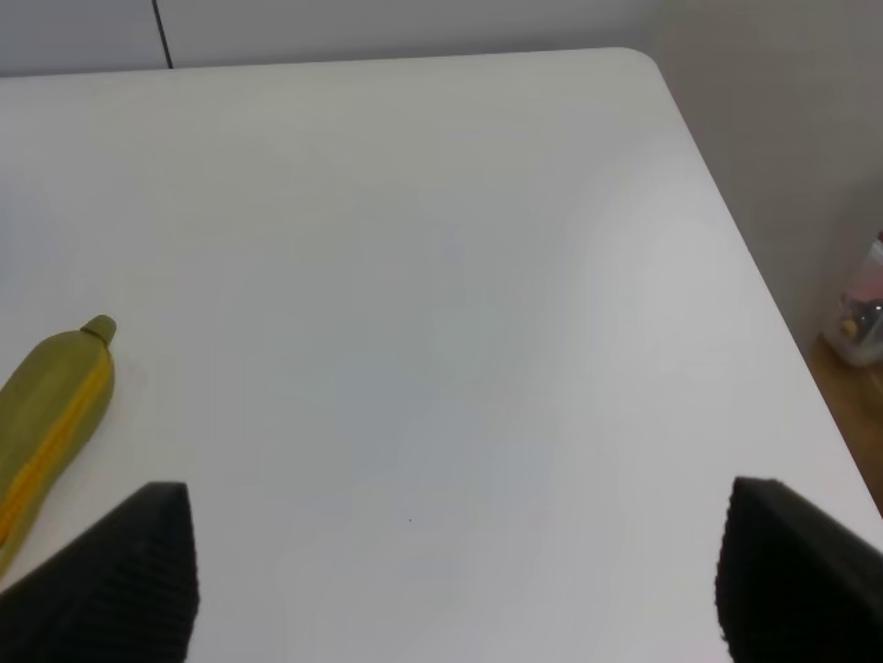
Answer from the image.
find the forward offset of the fruit from the fingertips along the approach axis
a. 6 inches
b. 12 inches
Answer: b.
Looking down from my wrist, is the fruit off to my left?
a. No
b. Yes
Answer: b.
